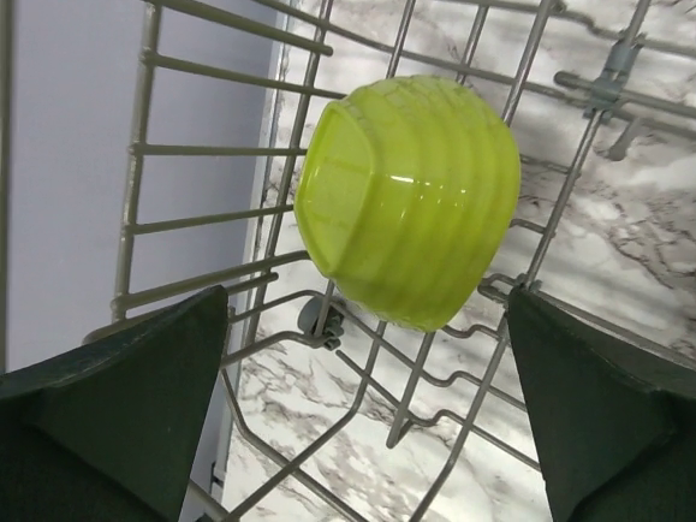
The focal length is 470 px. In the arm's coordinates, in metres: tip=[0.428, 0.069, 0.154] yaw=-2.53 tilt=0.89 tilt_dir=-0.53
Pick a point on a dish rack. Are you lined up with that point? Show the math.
Dish rack: at (605, 98)
Going straight down, the gripper lands at: (400, 286)
Offset right in the picture ≈ 0.063 m
Offset up in the picture ≈ 0.073 m
Picture right, in the arm's axes = (cos(yaw), sin(yaw)) = (cos(-2.53), sin(-2.53)) = (-0.819, -0.574)
Picture up, in the arm's axes = (-sin(yaw), cos(yaw)) = (0.574, -0.819)
Move = offset right * picture right + offset up * picture up = 0.063 * (-0.819, -0.574) + 0.073 * (0.574, -0.819) = (-0.010, -0.096) m
Goal = tip + move = (0.428, 0.069) + (-0.010, -0.096) = (0.418, -0.027) m
Distance to move = sqrt((-0.010)^2 + (-0.096)^2) = 0.097 m
Lined up (within 0.02 m)? 0.097 >= 0.02, so no
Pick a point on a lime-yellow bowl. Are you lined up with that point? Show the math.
Lime-yellow bowl: at (410, 182)
Going straight down, the gripper lands at: (400, 286)
Offset right in the picture ≈ 0.008 m
Offset up in the picture ≈ 0.037 m
Picture right, in the arm's axes = (cos(yaw), sin(yaw)) = (cos(-2.53), sin(-2.53)) = (-0.819, -0.574)
Picture up, in the arm's axes = (-sin(yaw), cos(yaw)) = (0.574, -0.819)
Move = offset right * picture right + offset up * picture up = 0.008 * (-0.819, -0.574) + 0.037 * (0.574, -0.819) = (0.015, -0.035) m
Goal = tip + move = (0.428, 0.069) + (0.015, -0.035) = (0.443, 0.034) m
Distance to move = sqrt(0.015^2 + (-0.035)^2) = 0.038 m
Lined up (within 0.02 m)? 0.038 >= 0.02, so no
